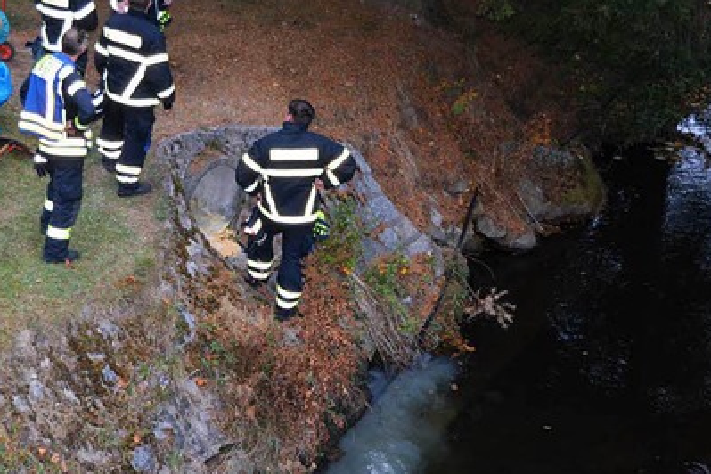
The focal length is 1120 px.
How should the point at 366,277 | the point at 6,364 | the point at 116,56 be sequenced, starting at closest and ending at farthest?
the point at 6,364, the point at 116,56, the point at 366,277

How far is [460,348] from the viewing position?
13489 millimetres

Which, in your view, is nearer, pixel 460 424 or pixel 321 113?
pixel 460 424

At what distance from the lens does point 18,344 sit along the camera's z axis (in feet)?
29.4

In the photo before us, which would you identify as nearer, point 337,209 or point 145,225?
point 145,225

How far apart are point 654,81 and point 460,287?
15.3 feet

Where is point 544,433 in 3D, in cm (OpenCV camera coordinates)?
(201, 210, 1206)

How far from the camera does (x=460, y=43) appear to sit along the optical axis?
17.5 metres

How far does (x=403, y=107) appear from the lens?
627 inches

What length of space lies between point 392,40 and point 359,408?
683cm

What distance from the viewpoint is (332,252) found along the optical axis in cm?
1236

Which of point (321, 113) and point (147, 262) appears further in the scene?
point (321, 113)

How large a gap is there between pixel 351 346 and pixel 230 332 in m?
1.73

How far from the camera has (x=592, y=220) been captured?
17176mm

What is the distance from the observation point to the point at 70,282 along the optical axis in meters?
9.80

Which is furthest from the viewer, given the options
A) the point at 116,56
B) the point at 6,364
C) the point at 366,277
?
the point at 366,277

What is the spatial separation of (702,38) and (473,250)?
13.5ft

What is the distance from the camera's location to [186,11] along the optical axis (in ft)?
54.1

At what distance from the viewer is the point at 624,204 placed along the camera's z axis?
17.8 meters

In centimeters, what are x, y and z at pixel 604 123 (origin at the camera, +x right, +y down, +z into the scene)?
(388, -177, 1781)

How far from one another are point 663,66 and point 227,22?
6.16 meters

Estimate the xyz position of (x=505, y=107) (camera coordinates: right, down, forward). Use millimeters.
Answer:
(2295, -1988, 17454)

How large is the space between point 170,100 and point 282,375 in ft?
9.27
